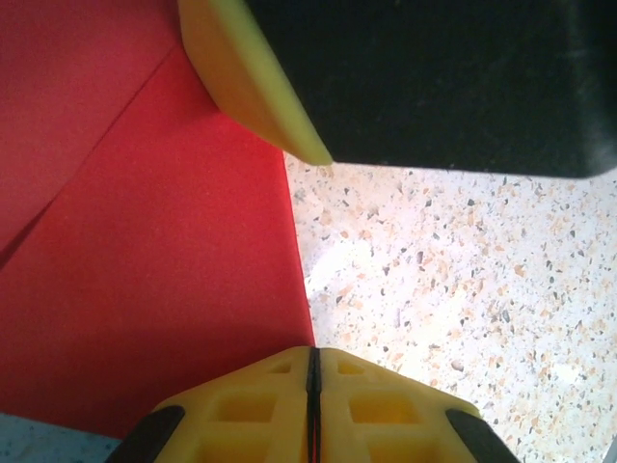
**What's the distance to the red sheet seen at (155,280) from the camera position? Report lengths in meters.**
Its depth is about 0.078 meters.

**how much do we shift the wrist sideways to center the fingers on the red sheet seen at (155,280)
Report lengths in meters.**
It comes to 0.033 meters left.

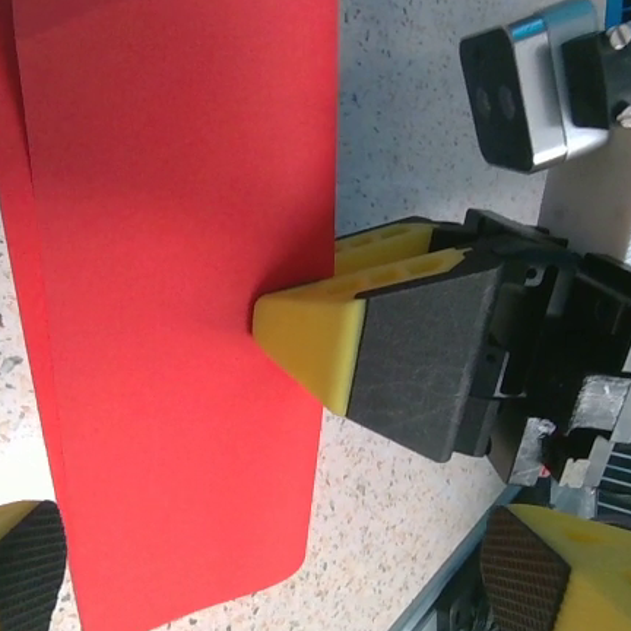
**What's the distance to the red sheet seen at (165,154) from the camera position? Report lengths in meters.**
Its depth is about 0.149 meters.

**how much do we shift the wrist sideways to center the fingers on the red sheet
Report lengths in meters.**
It comes to 0.029 meters left.

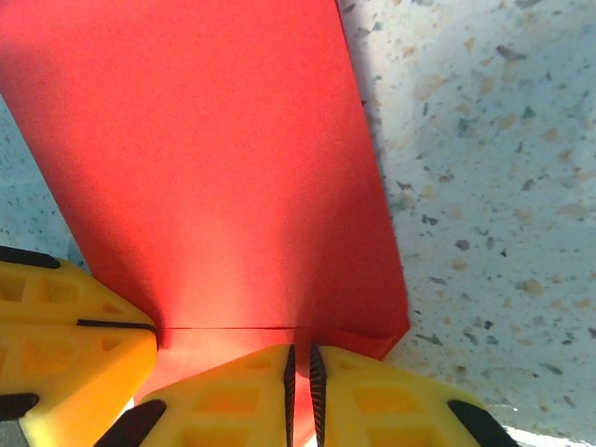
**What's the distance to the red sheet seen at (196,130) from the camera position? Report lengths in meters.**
Its depth is about 0.085 meters.

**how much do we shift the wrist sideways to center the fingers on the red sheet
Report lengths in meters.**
It comes to 0.026 meters left.

